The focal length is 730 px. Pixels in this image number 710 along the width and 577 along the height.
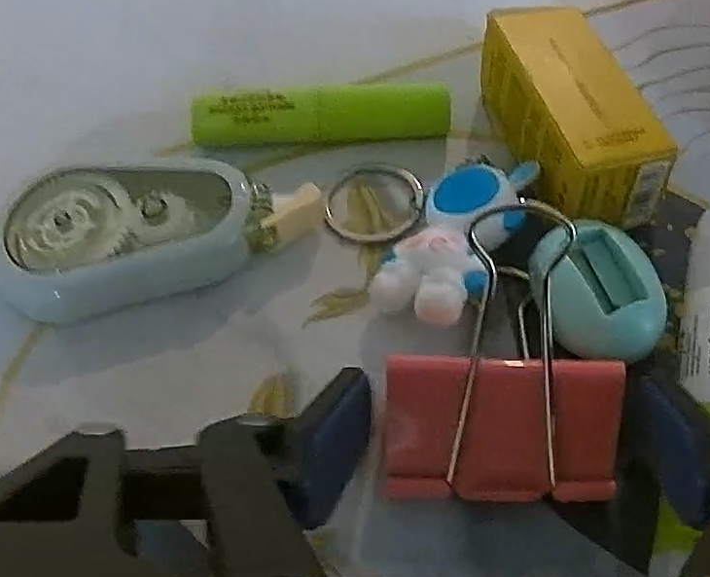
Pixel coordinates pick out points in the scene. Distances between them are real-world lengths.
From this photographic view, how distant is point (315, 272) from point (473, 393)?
75 millimetres

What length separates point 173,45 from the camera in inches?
10.35

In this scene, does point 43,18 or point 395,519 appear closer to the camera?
point 395,519

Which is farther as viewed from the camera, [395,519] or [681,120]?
[681,120]

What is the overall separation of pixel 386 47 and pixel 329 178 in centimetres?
6.9

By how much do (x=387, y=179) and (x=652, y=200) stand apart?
7.8 cm

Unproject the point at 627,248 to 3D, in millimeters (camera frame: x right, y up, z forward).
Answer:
(67, 9, 171)

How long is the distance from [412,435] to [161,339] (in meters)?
0.08

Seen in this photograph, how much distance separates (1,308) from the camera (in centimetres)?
19.8

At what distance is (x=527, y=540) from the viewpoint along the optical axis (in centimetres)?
15.2

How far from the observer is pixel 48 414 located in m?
0.18

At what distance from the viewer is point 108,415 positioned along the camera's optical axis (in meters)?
0.18

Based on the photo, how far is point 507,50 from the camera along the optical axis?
20.5 centimetres

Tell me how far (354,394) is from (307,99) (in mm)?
114

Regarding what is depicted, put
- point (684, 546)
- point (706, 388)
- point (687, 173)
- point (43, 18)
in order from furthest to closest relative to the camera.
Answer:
1. point (43, 18)
2. point (687, 173)
3. point (706, 388)
4. point (684, 546)

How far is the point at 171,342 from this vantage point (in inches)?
7.44

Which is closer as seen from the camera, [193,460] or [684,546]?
[193,460]

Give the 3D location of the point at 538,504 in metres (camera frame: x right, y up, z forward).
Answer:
(0.040, -0.050, 0.157)

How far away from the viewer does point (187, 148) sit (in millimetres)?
230

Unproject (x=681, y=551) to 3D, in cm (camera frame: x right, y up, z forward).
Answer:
(6.2, -5.4, 12.9)

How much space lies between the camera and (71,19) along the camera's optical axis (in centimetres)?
27.9

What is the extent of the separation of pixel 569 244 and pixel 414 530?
0.256ft

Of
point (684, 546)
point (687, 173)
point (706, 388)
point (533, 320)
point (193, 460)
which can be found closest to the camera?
point (193, 460)
